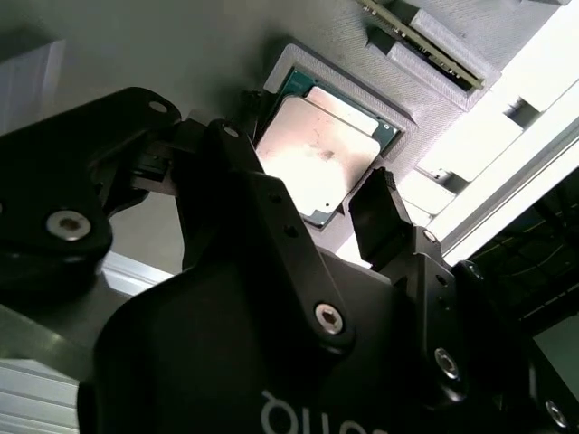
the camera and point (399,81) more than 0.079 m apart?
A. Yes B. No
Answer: A.
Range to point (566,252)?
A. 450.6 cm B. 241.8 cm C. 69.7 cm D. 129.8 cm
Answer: D.
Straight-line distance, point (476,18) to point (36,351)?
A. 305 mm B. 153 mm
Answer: B.
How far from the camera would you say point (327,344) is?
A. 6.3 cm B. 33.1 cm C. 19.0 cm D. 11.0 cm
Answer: A.
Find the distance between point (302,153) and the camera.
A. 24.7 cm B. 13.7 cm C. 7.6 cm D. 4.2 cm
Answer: B.
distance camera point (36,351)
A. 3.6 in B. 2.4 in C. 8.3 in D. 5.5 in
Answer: B.
